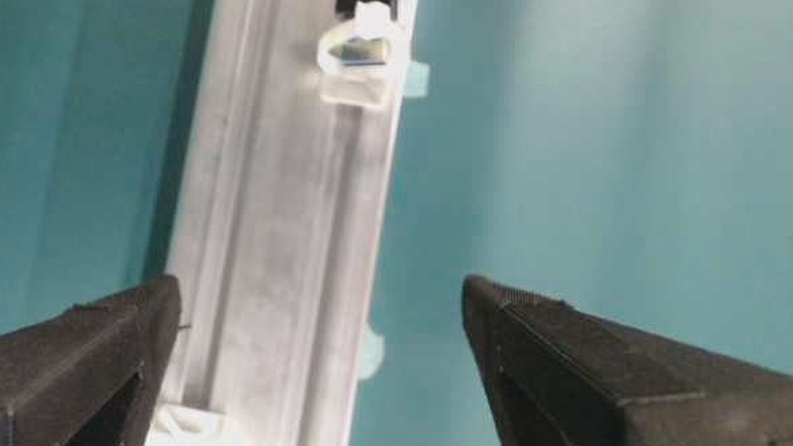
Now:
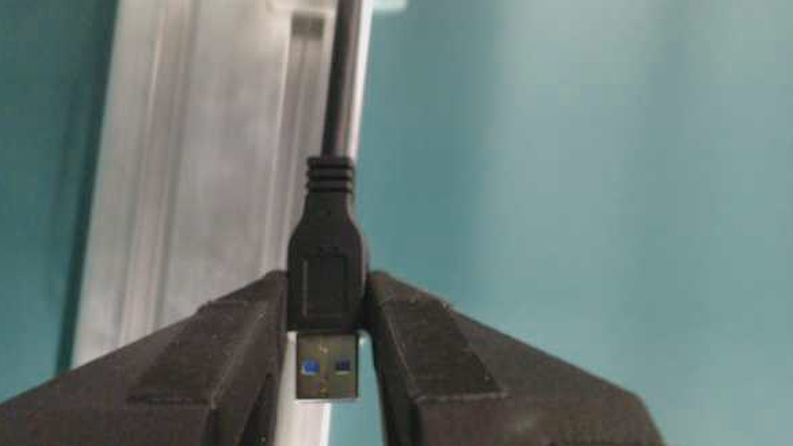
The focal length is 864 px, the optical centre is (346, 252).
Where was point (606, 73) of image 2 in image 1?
[589, 161]
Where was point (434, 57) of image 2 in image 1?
[446, 140]
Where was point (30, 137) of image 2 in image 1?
[110, 189]
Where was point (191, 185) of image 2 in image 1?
[243, 239]
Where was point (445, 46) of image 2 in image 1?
[456, 131]
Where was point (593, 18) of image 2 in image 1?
[580, 114]
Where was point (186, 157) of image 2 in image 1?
[240, 216]
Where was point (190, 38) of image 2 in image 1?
[249, 118]
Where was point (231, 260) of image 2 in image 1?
[271, 303]
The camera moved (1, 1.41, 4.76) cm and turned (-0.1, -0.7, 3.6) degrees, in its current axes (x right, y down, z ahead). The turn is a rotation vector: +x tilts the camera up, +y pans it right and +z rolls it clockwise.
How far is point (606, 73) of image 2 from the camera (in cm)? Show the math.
Same point in image 1: (589, 161)
Lens distortion: small
Without the rotation = (589, 161) rotated by (0.1, 0.7, -3.6) degrees = (594, 144)
Disparity in y = 144 - 73 = 71 px
Pixels from centre = 144 - 252 = -108 px
Depth = (focal length · move down - pixels from centre · move ahead) / disparity = (864 · 1.41 - (-108) · 4.76) / 71 = (1218.24 - (-514.08)) / 71 = 1732.32 / 71 = 24.4 cm
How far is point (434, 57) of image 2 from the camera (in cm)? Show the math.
Same point in image 1: (446, 140)
Lens distortion: small
Without the rotation = (446, 140) rotated by (0.1, 0.7, -3.6) degrees = (449, 132)
Disparity in y = 132 - 57 = 75 px
Pixels from centre = 132 - 252 = -120 px
Depth = (focal length · move down - pixels from centre · move ahead) / disparity = (864 · 1.41 - (-120) · 4.76) / 75 = (1218.24 - (-571.2)) / 75 = 1789.44 / 75 = 23.9 cm
